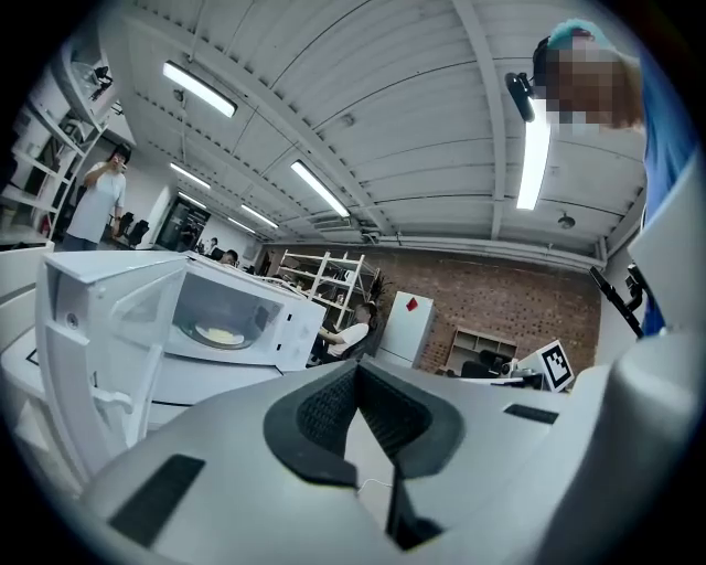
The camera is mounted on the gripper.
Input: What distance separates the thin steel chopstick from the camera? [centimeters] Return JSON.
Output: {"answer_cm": null}
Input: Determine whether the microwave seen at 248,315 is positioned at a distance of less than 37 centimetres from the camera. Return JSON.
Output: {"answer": false}
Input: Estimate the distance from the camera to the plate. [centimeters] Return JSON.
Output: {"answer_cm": 40}
